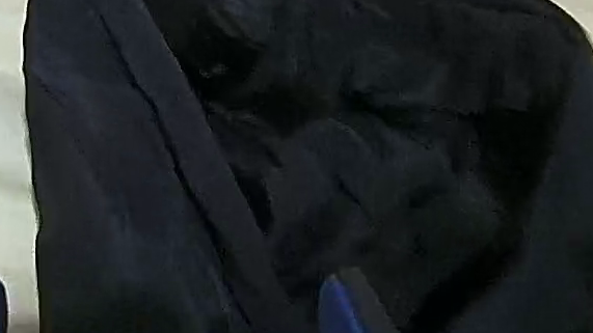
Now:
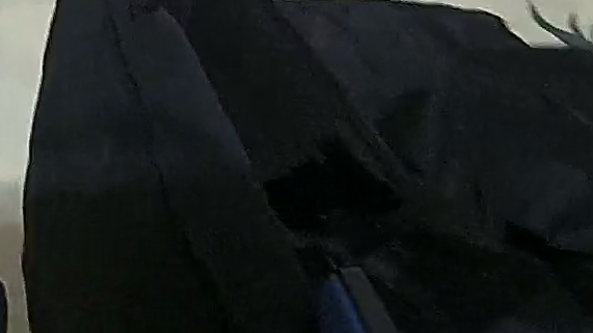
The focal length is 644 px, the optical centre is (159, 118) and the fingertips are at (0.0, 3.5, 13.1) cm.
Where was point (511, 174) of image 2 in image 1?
[339, 54]
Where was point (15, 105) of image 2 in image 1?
[10, 27]
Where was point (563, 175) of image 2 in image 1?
[376, 53]
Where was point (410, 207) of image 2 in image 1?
[266, 72]
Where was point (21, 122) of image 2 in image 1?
[14, 39]
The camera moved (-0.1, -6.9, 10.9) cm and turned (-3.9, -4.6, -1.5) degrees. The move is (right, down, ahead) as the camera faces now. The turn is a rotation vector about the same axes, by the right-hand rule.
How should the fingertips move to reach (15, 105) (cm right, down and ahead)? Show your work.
Match in image 1: (10, 27)
Lens distortion: small
Corrected for the turn = (10, 27) rotated by (3.9, 4.6, 1.5) degrees = (65, -20)
Disparity in y = -20 - 105 = -125 px
Pixels from centre = -20 - 118 = -138 px
Depth = (focal length * move down - pixels from centre * move ahead) / disparity = (644 * (-6.9) - (-138) * 10.9) / (-125) = (-4443.6 - (-1504.2)) / (-125) = -2939.4 / (-125) = 23.5 cm
Right of the camera = (x - centre x) * depth / focal length = (15 - 159) * 23.5 / 644 = -5.3 cm
Down from the camera = (y - centre y) * depth / focal length = (105 - 118) * 23.5 / 644 = -0.5 cm
Offset = (right, down, depth) - fingertips = (-5.3, -0.5, 23.5) - (0.0, 3.5, 13.1) = (-5.3, -4.0, 10.4) cm
If I closed now, would that point be between the fingertips? no
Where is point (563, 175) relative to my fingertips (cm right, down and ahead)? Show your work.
Match in image 1: (376, 53)
Lens distortion: too large to triangulate
Depth by eye ~ 17.3 cm
Right of the camera ~ 12.7 cm
Down from the camera ~ 1.8 cm
Offset = (right, down, depth) - fingertips = (12.7, 1.8, 17.3) - (0.0, 3.5, 13.1) = (12.7, -1.7, 4.2) cm
If I closed now, would that point be between the fingertips? no
